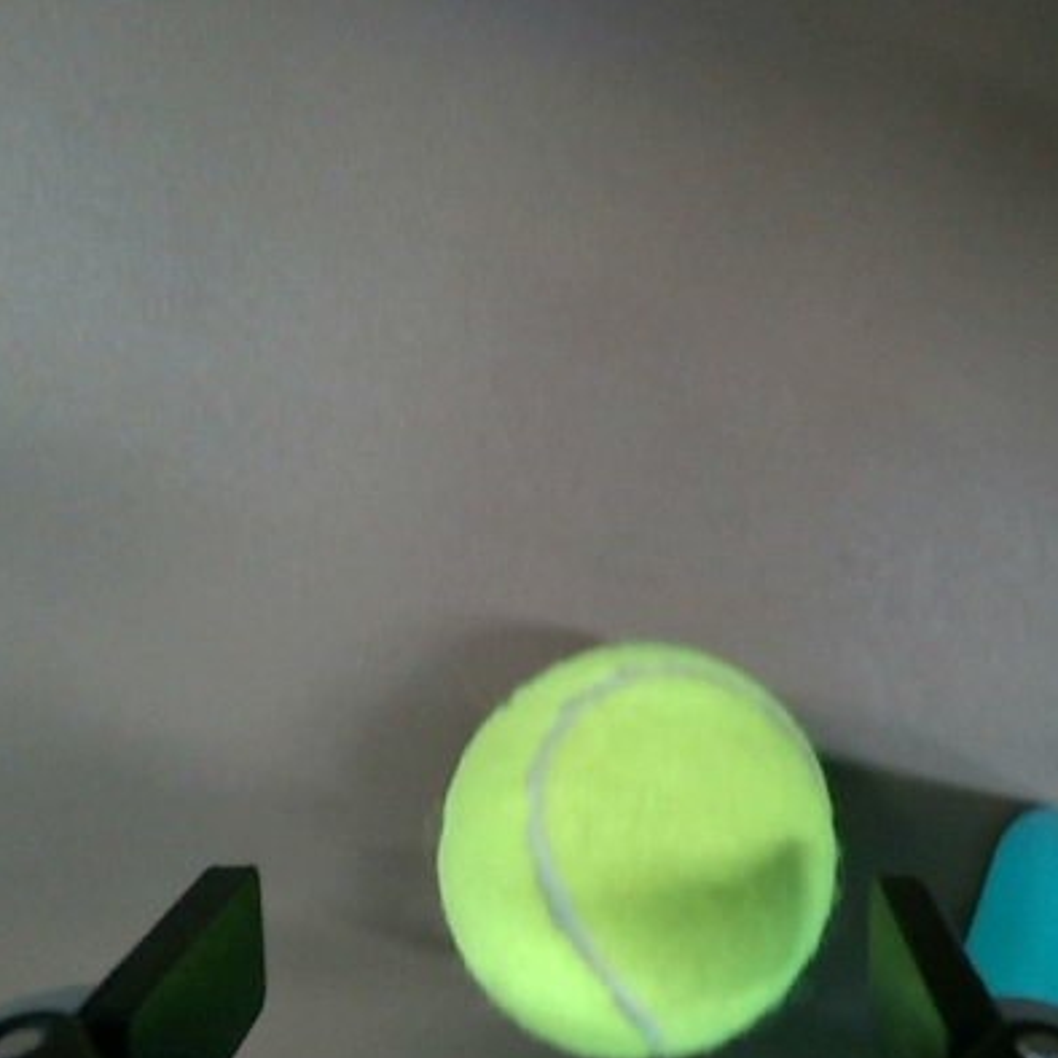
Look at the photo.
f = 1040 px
- How far does the camera sit from the yellow-green tennis ball (cm)? Just the number.
= 15.2
- The yellow-green tennis ball less wide than 3 cm?
= nope
